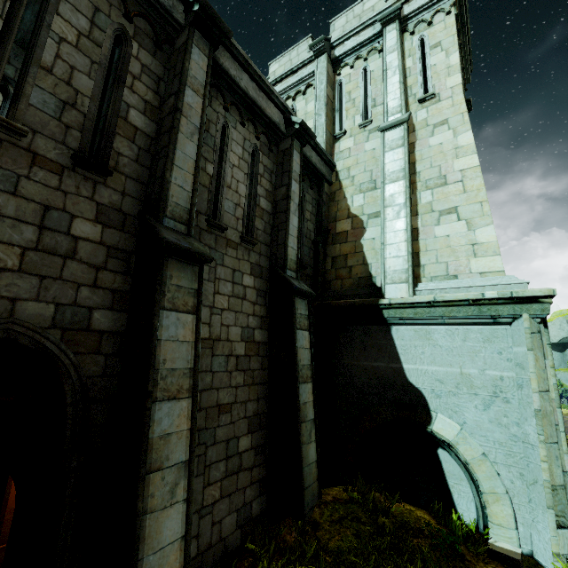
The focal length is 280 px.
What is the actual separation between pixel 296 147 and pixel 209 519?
8.38 m

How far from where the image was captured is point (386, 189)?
819 centimetres

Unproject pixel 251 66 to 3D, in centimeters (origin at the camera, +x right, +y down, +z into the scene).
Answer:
(-76, -510, 665)

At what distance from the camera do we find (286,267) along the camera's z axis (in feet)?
22.3

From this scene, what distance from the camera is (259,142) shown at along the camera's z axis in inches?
285

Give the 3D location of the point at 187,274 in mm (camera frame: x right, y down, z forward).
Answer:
(-1426, -138, 4207)

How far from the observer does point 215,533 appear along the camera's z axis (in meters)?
4.66

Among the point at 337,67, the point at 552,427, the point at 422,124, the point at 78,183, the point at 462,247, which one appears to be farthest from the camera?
the point at 337,67

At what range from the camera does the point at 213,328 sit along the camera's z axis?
532cm

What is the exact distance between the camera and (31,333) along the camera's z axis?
3.20 metres

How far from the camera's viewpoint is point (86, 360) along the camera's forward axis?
3.60 meters

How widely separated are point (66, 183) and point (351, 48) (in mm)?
11601

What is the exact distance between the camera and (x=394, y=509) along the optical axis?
5559mm

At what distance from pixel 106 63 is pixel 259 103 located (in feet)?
11.6

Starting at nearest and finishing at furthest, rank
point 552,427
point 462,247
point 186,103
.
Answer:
point 186,103, point 552,427, point 462,247

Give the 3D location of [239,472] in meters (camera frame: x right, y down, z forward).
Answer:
(-0.83, 3.50, 5.27)

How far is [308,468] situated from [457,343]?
14.0ft

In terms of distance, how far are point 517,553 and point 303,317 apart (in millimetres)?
5582

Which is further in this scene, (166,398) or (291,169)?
(291,169)

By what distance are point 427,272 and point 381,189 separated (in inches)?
108

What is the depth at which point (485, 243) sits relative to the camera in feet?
22.3

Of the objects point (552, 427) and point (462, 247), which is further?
point (462, 247)

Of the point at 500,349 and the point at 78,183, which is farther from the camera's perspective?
the point at 500,349
